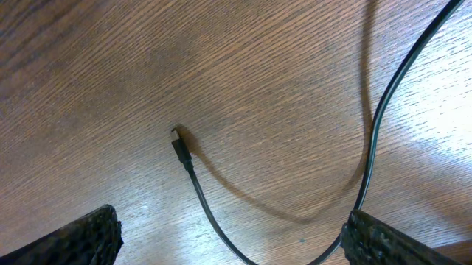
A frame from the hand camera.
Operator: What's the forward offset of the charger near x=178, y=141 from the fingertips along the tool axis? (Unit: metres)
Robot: 0.09 m
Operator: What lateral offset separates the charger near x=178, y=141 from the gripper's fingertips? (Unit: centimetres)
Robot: 4 cm to the left
